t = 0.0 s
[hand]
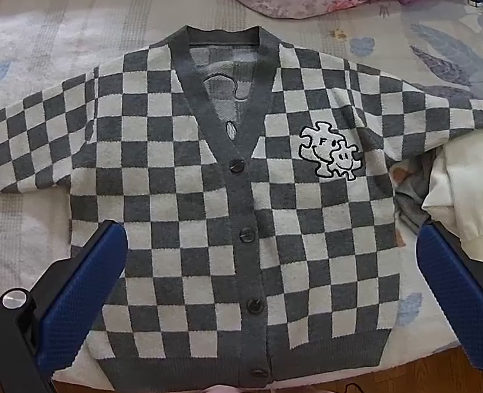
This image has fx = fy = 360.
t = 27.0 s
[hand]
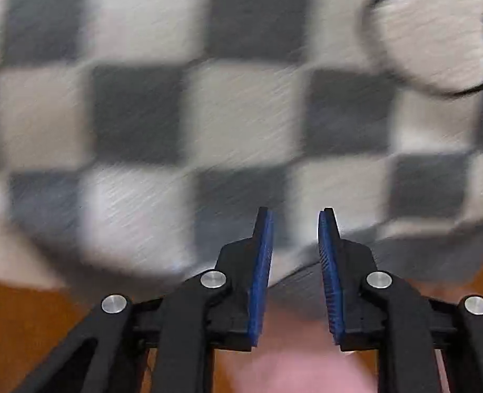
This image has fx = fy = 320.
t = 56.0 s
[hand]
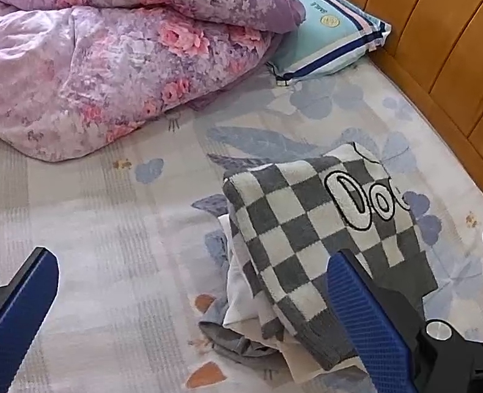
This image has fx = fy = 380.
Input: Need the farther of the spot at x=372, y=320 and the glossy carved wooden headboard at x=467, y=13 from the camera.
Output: I'd go with the glossy carved wooden headboard at x=467, y=13.
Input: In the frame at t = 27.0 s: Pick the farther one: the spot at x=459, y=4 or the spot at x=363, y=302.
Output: It would be the spot at x=459, y=4.
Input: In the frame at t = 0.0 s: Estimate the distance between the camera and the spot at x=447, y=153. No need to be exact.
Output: Approximately 22 in.
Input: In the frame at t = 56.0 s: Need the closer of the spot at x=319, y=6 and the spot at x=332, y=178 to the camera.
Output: Should be the spot at x=332, y=178.
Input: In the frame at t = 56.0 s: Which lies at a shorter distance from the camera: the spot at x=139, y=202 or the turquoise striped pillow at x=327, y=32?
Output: Closer: the spot at x=139, y=202
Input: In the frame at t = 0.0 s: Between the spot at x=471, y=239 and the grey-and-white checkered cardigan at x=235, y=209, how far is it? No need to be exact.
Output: Straight line: 16 in.
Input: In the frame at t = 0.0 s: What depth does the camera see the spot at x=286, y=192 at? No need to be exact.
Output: Maybe 24 in.
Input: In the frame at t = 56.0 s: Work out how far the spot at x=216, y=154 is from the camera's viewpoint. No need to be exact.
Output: That's 33 in.
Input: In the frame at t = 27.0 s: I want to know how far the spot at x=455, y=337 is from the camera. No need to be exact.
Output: About 3 in from the camera.
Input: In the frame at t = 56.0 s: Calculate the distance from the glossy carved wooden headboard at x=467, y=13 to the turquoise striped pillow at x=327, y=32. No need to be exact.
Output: About 18 in.
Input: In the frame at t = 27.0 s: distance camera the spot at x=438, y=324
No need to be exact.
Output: Looks like 3 in.
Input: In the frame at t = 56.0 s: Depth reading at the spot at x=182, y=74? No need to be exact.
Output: Estimated at 31 in.
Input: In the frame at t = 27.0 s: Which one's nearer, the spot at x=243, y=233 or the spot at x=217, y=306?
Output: the spot at x=217, y=306
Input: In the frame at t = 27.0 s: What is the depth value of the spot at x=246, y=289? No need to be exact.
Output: The spot at x=246, y=289 sits about 3 in away.
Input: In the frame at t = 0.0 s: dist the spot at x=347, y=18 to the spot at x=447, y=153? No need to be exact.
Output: I get 16 in.
